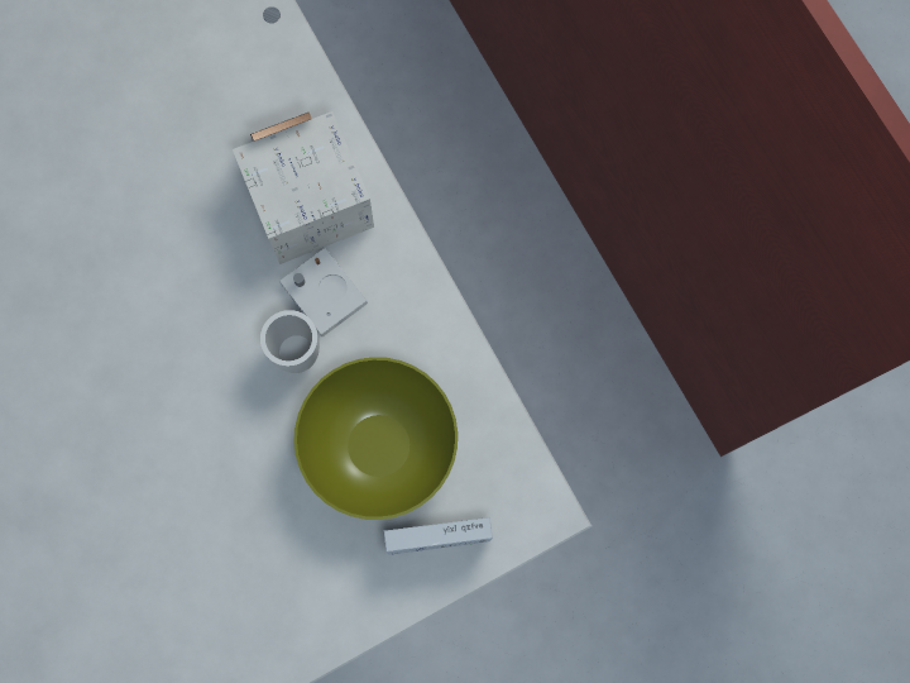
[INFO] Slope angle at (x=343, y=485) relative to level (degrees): 44
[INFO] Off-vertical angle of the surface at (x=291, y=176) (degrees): 90
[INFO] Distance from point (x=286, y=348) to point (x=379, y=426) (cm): 12.8
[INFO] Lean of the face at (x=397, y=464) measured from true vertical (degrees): 87
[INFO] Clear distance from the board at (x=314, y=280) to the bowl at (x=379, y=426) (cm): 6.2
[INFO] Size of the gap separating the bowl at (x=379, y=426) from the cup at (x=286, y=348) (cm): 2.2
